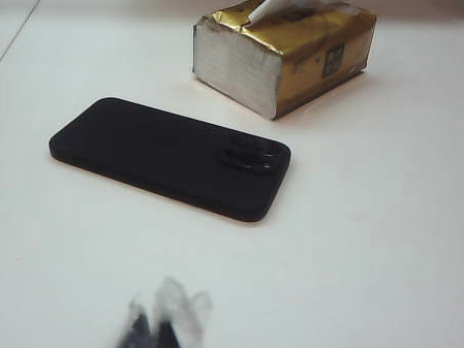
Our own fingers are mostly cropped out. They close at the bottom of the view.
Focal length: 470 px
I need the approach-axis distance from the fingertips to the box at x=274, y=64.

27.4 cm.

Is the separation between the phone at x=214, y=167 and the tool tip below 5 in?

No.

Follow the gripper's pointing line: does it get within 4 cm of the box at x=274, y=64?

No.

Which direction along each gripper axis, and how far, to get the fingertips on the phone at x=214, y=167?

Right 1.9 cm / down 8.4 cm / forward 20.2 cm.

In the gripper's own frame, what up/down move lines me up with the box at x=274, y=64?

Down 3.6 cm.

